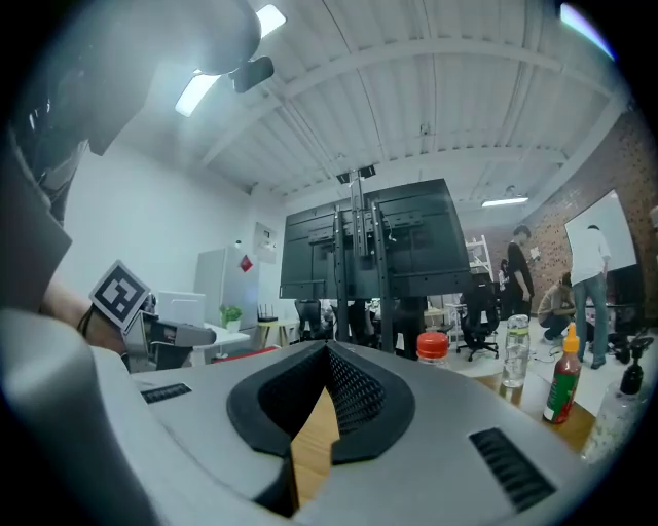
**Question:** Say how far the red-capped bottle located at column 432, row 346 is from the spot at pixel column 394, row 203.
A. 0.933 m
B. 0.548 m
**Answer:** A.

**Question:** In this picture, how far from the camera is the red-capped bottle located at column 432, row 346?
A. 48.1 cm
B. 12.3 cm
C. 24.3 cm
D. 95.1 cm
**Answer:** B.

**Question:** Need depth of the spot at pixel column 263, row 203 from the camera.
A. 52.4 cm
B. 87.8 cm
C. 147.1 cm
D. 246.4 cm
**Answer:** D.

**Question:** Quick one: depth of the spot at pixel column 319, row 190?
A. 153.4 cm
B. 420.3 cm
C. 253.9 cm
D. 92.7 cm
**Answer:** C.

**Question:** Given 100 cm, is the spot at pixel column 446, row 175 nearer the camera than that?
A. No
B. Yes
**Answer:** A.

